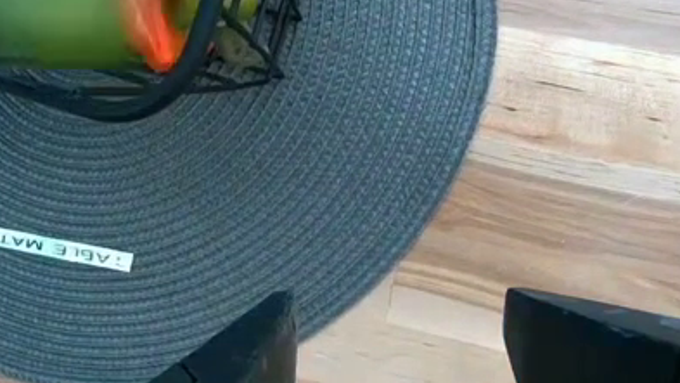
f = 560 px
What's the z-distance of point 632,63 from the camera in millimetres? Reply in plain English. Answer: 231 mm or so.
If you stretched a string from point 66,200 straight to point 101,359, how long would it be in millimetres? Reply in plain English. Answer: approx 79 mm
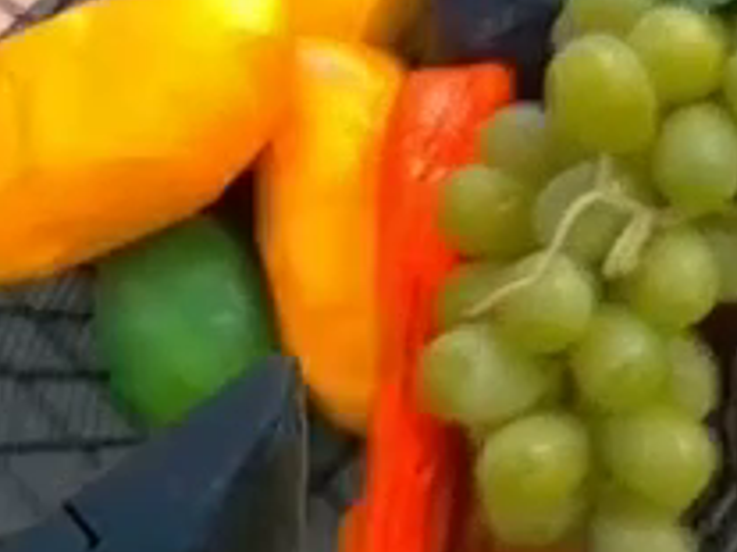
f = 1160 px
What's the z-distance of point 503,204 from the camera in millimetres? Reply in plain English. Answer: 226 mm or so.
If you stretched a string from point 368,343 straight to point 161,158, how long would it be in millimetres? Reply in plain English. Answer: approx 68 mm
